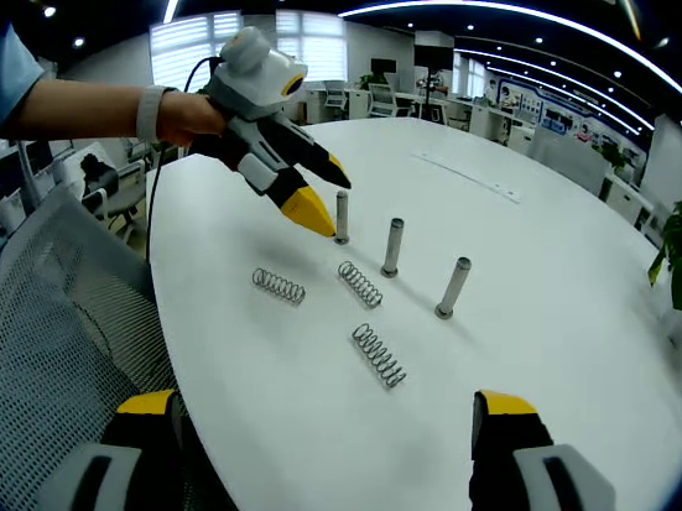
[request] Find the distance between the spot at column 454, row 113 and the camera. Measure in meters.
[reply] roughly 4.710 meters
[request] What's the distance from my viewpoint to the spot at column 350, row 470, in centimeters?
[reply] roughly 11.9 centimeters
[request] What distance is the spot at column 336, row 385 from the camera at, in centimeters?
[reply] roughly 16.7 centimeters
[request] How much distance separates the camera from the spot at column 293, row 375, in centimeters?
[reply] roughly 17.2 centimeters
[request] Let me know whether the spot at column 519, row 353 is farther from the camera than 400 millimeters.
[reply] no
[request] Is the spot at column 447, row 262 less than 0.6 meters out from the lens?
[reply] yes
